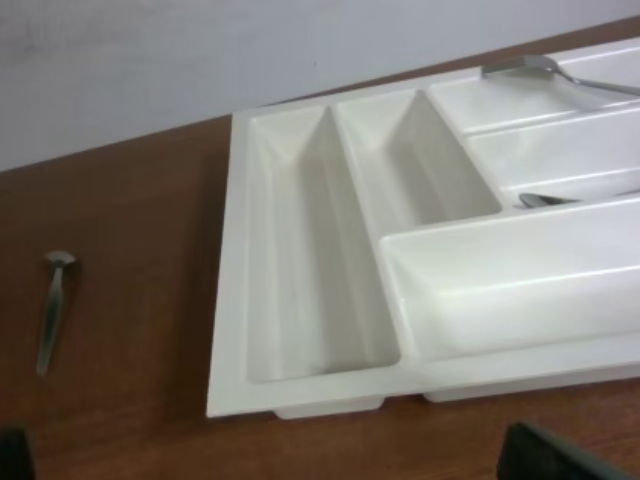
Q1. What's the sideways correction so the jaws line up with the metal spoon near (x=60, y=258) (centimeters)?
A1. Left by 17.5 centimeters.

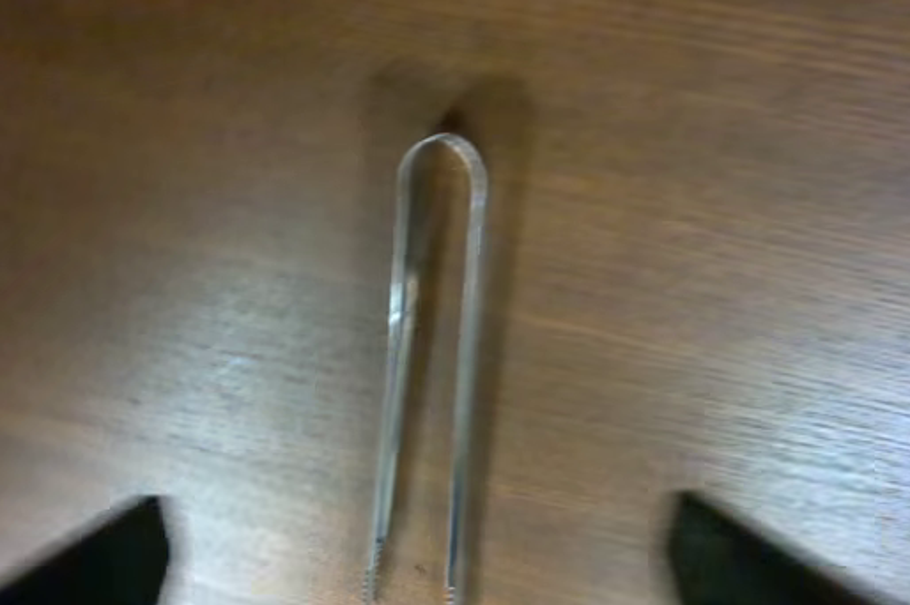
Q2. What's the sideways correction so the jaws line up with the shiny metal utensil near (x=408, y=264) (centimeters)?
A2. Left by 0.4 centimeters.

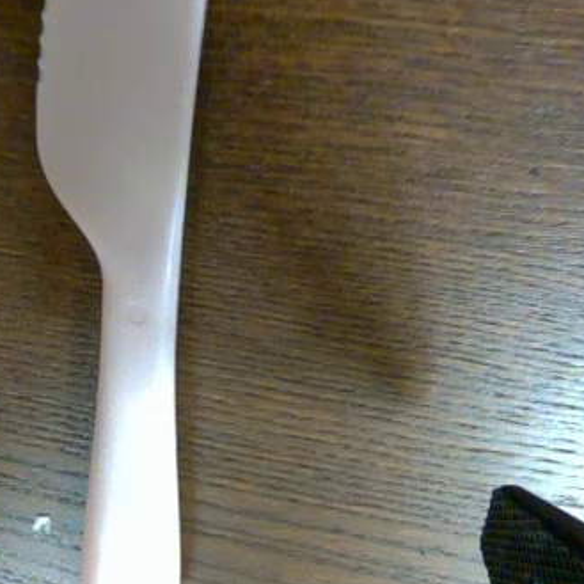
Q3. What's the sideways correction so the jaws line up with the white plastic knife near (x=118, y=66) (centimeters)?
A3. Left by 1.5 centimeters.

